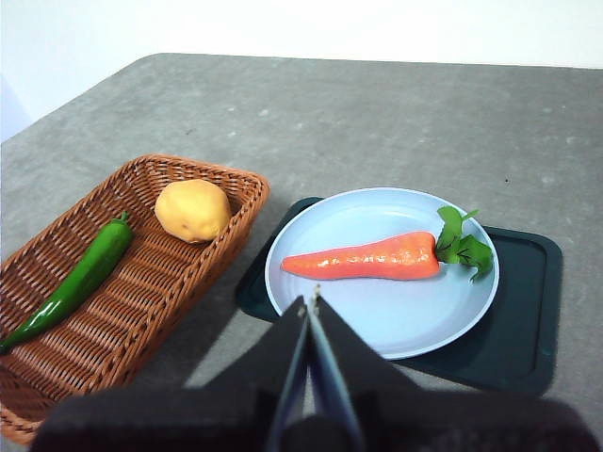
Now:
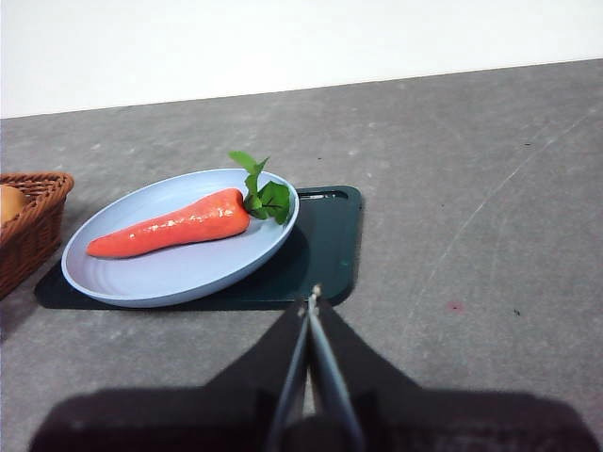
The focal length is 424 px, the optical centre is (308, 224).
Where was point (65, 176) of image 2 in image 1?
[261, 181]
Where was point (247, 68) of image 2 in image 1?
[423, 34]
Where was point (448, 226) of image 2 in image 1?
out of view
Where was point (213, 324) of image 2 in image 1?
hidden
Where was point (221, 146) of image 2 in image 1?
[392, 138]
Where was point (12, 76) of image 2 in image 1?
[183, 14]
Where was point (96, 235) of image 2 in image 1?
[291, 251]
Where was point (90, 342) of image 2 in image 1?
hidden
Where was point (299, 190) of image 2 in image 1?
[487, 230]
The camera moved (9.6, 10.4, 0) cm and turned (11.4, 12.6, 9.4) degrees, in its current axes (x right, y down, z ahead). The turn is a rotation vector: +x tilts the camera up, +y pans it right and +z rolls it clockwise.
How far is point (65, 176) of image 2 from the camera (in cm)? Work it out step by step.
In image 1: (261, 181)
Lens distortion: small
Corrected for the turn = (261, 181) rotated by (-11.4, -12.6, -9.4) degrees = (163, 282)
Shift in y = 282 - 176 = 106 px
Pixels from centre = 282 - 224 = 58 px
Depth = (focal length × move down - pixels from centre × move ahead) / shift = (424 × 10.4 - 58 × 0) / 106 = (4409.6 - 0) / 106 = 4409.6 / 106 = 41.6 cm
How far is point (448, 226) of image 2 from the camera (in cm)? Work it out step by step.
In image 1: out of view, so can't triangulate
Estimated depth ≈ 36.1 cm
